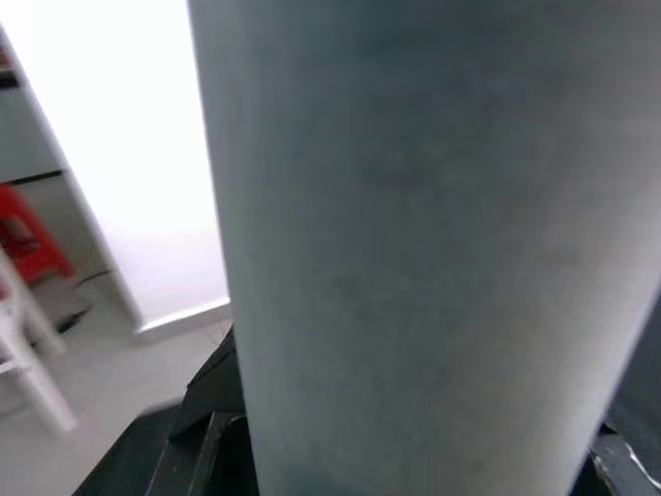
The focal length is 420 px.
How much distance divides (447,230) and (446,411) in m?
0.025

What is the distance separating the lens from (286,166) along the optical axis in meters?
0.050

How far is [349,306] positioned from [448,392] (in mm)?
17

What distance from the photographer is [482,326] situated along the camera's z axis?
51 mm

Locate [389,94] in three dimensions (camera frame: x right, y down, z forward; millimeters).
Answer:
(7, -16, 45)

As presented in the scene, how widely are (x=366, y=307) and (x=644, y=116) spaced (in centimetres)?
3.8

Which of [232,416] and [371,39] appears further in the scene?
[232,416]

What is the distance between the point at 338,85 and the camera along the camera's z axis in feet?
0.151

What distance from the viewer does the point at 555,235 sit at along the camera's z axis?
0.048m

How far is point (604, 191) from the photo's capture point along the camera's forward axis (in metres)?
0.048

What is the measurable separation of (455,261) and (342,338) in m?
0.017

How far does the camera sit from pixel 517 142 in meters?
0.046

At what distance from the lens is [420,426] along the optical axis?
0.185 ft

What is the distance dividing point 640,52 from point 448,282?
3.2cm

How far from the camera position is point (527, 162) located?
0.046 meters

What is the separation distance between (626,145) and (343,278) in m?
0.036

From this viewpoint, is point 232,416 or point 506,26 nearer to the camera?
point 506,26

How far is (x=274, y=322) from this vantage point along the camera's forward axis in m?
0.057

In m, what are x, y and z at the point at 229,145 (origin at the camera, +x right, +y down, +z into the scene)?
(-0.013, -0.013, 0.054)

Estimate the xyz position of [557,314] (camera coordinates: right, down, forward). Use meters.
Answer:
(0.028, 0.009, 0.051)
